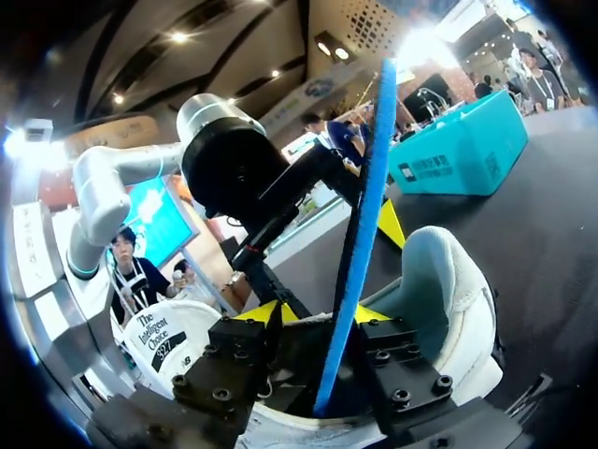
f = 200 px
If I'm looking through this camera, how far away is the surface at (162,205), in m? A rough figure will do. 1.13 m
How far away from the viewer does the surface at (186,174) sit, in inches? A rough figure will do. 4 in
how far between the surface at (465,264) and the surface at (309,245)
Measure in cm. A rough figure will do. 74 cm
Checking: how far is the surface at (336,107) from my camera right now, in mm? 5668 mm
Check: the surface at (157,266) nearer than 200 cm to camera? yep
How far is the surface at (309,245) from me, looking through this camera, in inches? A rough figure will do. 31 in
